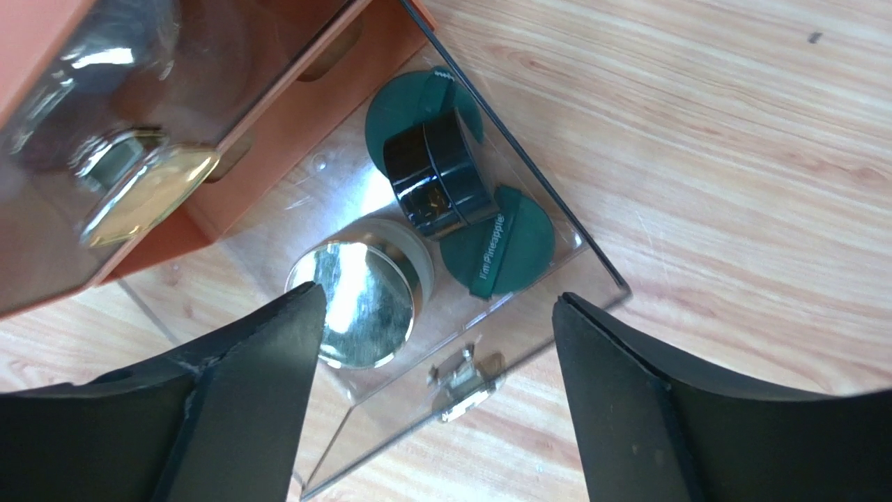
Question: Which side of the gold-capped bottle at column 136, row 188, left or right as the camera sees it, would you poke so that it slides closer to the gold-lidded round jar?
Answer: Left

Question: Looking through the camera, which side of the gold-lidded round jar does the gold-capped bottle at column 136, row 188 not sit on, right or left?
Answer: Right

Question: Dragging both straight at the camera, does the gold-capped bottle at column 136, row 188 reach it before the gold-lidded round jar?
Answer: Yes

